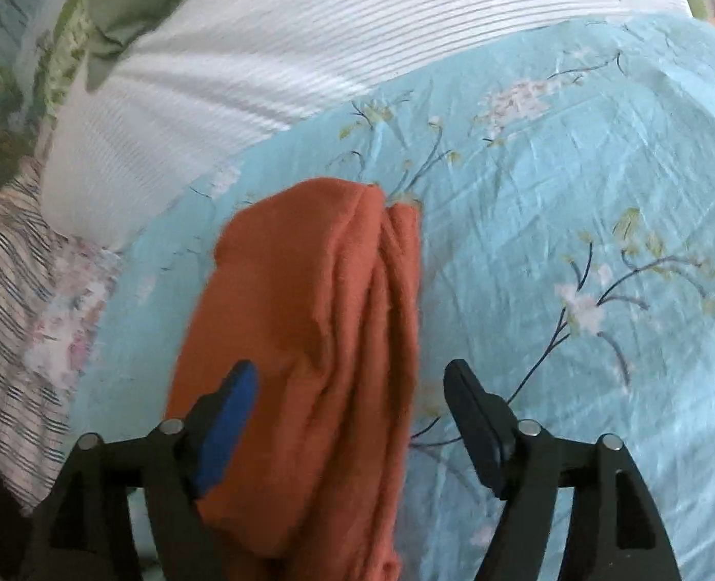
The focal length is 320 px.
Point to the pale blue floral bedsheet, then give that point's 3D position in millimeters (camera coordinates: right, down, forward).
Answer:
[583, 174], at (132, -66, 141)

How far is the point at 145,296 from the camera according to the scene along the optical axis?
1.471 ft

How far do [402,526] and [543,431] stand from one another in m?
0.090

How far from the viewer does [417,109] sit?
0.255m

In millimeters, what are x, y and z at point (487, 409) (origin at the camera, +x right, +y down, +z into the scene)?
(37, 34, 81)

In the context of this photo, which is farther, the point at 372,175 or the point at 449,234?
the point at 372,175

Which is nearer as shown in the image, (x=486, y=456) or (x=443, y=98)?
(x=486, y=456)

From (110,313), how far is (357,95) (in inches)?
25.86

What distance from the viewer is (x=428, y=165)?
8.35 inches

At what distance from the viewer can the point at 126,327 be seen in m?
0.456

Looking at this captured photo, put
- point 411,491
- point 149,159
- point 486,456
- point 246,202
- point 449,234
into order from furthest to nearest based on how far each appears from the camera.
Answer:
point 149,159, point 246,202, point 449,234, point 411,491, point 486,456

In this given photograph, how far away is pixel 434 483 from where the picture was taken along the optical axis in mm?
122

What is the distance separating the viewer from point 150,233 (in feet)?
1.770

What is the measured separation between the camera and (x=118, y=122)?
0.347 metres

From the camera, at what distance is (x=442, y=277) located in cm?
17.5

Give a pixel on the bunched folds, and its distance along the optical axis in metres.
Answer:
(332,333), 0.150 metres

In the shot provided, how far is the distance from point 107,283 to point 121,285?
11.1 centimetres

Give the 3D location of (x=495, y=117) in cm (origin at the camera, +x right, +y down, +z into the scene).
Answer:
(10.4, -12.8, 19.5)

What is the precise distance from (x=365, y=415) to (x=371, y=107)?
30.6 cm

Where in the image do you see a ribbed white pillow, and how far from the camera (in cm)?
(327, 36), 28.1 cm
